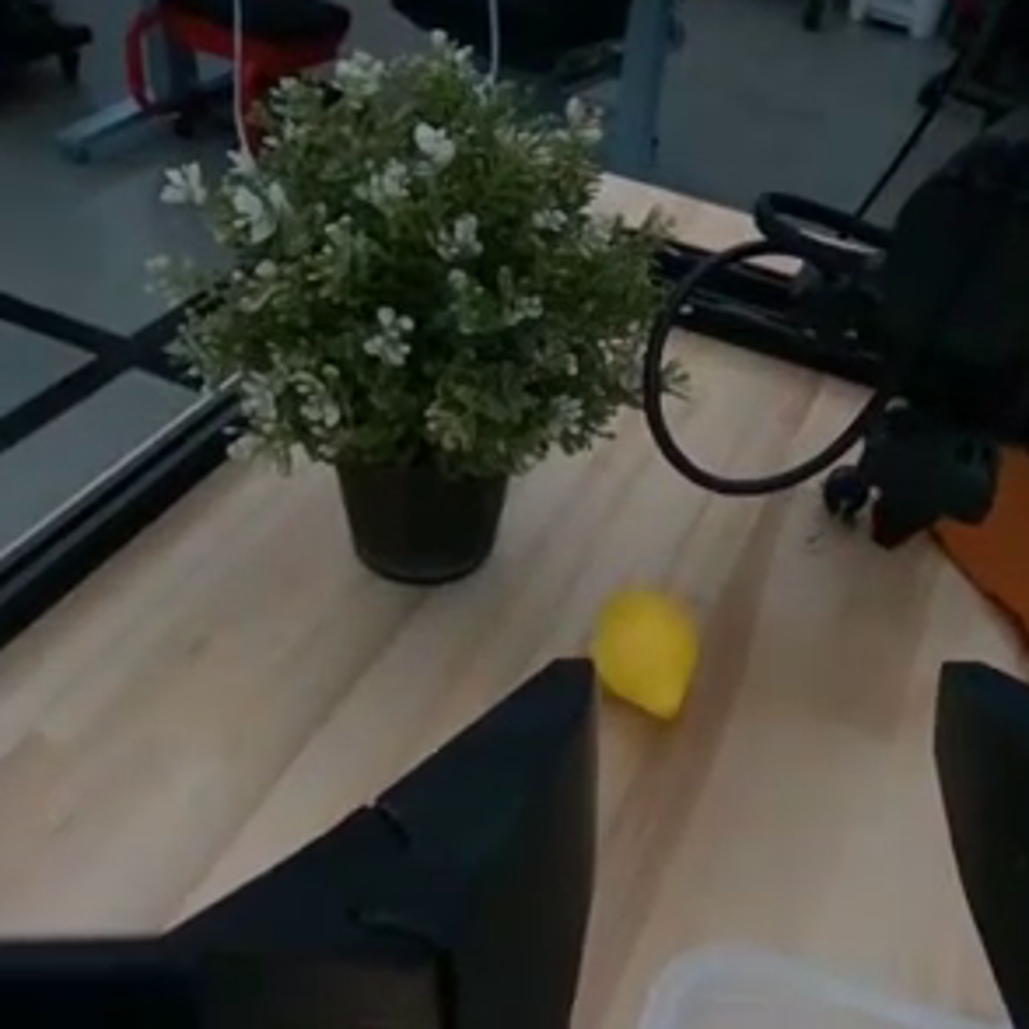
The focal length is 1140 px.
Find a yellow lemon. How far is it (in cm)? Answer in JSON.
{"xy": [642, 642], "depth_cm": 45.9}
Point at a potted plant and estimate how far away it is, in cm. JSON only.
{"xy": [418, 323], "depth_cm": 39.3}
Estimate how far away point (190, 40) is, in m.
2.737
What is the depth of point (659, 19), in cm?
242.4
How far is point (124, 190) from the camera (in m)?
2.584
